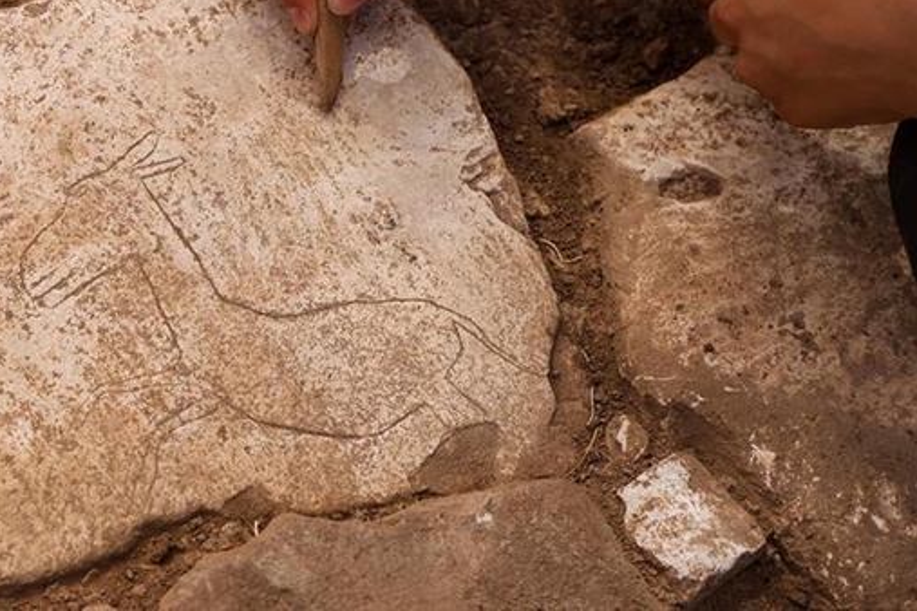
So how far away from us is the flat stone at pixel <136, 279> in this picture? 94.3 centimeters.
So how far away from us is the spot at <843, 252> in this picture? 97.2 centimeters.
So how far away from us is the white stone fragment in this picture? 92.6 centimeters.
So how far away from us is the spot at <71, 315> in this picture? 93.3 centimeters.
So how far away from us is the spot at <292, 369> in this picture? 93.3 centimeters.
